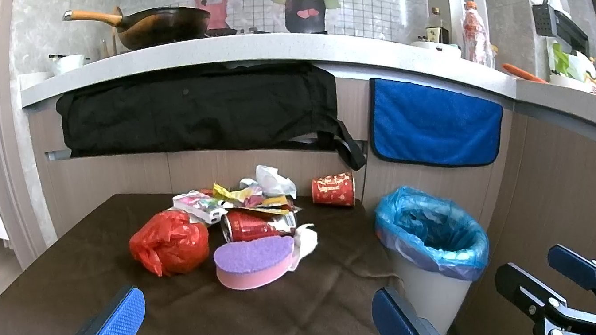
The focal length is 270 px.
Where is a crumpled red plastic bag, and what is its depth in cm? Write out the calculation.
Location: (168, 242)
Edge pixels: (149, 220), (194, 269)
Span in pixels = sqrt((194 - 149)^2 + (269 - 220)^2) = 67 px
Real span: about 8.7 cm
Distance from the camera = focal length * real span / span in pixels = 270 * 8.7 / 67 = 35.1 cm
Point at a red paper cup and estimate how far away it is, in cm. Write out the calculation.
Location: (333, 189)
Edge pixels: (311, 189), (354, 189)
Span in pixels = 354 - 311 = 43 px
Real span: about 8.5 cm
Distance from the camera = focal length * real span / span in pixels = 270 * 8.5 / 43 = 53.4 cm
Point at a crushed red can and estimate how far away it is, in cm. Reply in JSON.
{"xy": [251, 225], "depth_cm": 38.4}
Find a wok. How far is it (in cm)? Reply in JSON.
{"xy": [164, 25], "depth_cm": 63.8}
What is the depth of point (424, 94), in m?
0.451
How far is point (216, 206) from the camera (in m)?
0.454
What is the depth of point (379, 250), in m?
0.395
